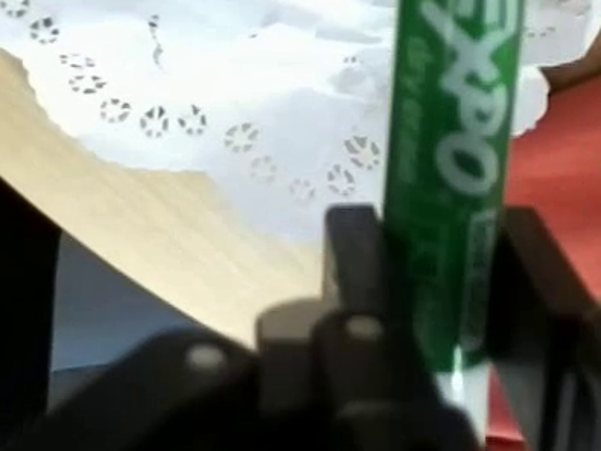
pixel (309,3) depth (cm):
37
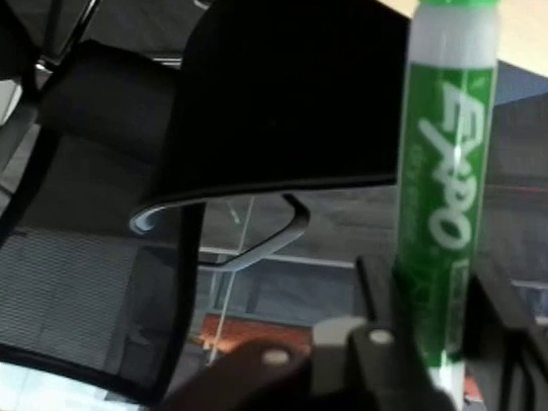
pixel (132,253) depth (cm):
171
